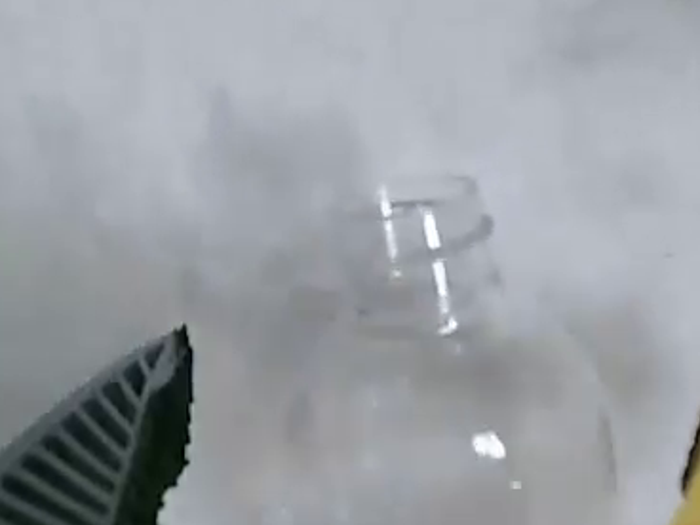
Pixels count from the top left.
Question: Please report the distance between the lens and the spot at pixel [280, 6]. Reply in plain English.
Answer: I'd estimate 127mm.

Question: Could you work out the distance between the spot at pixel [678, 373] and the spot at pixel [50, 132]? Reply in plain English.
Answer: Around 104mm.

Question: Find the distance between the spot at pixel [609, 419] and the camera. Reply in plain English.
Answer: The spot at pixel [609, 419] sits about 140mm away.

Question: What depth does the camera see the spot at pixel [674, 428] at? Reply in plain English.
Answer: Approximately 140mm.

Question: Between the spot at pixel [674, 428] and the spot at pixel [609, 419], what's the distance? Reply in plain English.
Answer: My estimate is 10mm.

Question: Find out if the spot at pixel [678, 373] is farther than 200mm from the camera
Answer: No

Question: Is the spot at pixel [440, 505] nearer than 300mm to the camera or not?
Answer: Yes

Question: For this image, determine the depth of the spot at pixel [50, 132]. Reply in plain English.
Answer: Roughly 132mm from the viewpoint.

